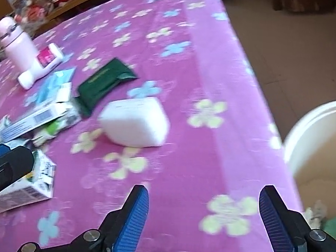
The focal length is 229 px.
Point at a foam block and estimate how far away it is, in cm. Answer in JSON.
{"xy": [135, 124], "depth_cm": 20.1}
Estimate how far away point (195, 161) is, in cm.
20.4
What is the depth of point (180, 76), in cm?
28.2
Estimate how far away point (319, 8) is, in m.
1.106
